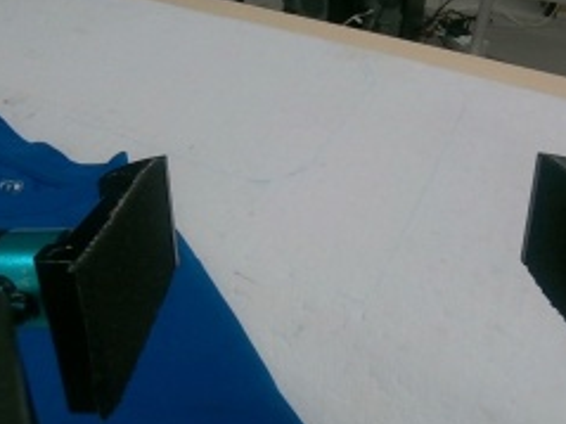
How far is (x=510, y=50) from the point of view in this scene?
6.411 feet

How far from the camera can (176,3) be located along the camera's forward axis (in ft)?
1.715

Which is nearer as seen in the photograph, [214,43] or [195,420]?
[195,420]

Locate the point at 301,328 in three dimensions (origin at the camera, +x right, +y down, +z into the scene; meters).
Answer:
(0.009, 0.052, 0.234)

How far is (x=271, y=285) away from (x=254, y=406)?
0.063 m

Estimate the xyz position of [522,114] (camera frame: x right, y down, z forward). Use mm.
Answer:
(173, -70, 363)

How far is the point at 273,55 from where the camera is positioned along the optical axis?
434 mm

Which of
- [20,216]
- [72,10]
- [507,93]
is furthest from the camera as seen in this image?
[72,10]

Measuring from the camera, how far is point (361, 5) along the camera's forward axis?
1731 millimetres

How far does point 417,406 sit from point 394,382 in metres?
0.013

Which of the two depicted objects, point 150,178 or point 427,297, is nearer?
point 150,178

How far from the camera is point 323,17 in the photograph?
161.4 centimetres

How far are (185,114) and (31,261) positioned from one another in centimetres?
30.2

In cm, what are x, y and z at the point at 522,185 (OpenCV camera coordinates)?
(14.4, -1.6, 30.5)

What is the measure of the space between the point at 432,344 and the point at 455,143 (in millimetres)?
160

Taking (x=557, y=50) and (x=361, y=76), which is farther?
(x=557, y=50)

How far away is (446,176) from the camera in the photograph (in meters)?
0.313

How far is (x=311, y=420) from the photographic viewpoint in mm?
204

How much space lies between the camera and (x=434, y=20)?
1.942 meters

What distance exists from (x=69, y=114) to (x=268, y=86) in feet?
0.477

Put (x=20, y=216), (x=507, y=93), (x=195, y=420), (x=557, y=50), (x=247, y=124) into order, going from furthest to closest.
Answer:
(x=557, y=50) > (x=507, y=93) > (x=247, y=124) > (x=20, y=216) > (x=195, y=420)

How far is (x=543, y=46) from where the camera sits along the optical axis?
1.975 m

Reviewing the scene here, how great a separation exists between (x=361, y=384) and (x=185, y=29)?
373 mm
